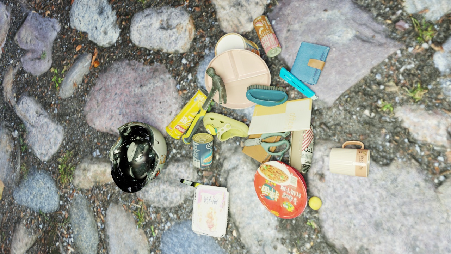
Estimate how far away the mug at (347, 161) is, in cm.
98.3
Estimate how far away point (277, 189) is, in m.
1.006
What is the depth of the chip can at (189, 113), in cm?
125.9
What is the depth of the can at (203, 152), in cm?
118.5
